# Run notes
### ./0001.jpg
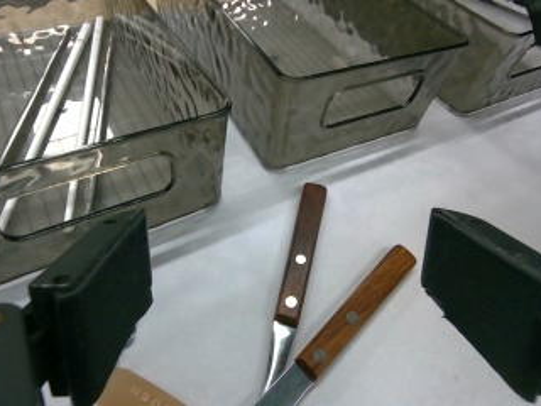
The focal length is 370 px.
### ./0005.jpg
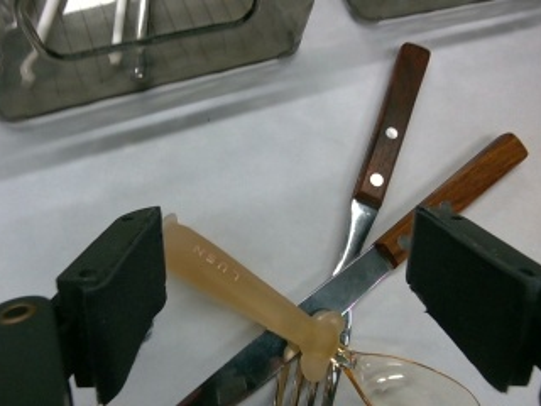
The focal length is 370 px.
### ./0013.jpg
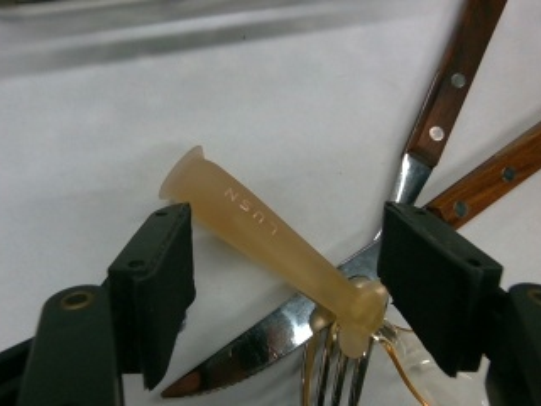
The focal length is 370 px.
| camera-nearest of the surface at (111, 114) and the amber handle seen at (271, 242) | amber handle seen at (271, 242) |
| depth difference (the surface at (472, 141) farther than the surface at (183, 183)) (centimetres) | 6 |
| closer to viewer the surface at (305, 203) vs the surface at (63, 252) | surface at (63, 252) |
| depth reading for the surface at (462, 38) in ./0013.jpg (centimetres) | 15 |
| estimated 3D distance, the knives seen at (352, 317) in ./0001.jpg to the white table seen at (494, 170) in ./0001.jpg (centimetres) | 19 |
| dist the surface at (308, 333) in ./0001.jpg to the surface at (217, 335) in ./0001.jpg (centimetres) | 5 |
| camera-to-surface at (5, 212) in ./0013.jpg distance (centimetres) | 11 |
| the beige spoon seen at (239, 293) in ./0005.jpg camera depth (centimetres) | 13 |
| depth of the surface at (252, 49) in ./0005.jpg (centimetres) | 18 |
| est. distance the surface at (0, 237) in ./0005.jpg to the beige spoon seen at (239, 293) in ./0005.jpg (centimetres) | 10 |
